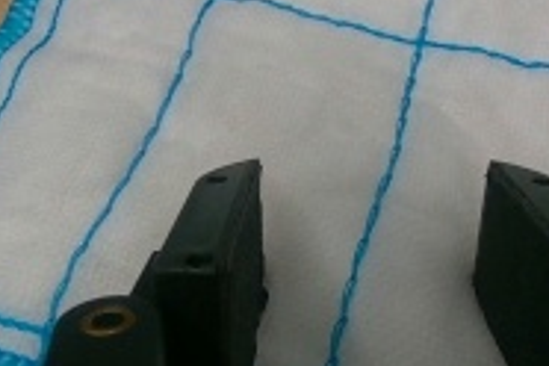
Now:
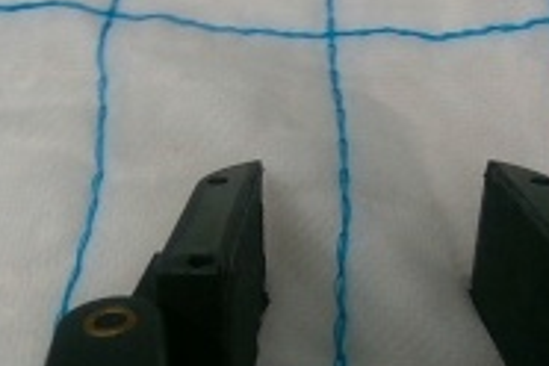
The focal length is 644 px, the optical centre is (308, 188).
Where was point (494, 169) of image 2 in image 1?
on the gripper
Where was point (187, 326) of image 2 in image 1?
on the gripper
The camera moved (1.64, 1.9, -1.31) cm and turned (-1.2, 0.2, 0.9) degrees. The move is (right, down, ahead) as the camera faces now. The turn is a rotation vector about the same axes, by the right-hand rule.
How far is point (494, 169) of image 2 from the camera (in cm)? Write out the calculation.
Match in image 1: it moves with the camera, so can't triangulate
Depth by eye: about 9.2 cm
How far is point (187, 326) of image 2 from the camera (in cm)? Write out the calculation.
Match in image 1: it moves with the camera, so can't triangulate
Depth by eye: about 7.1 cm
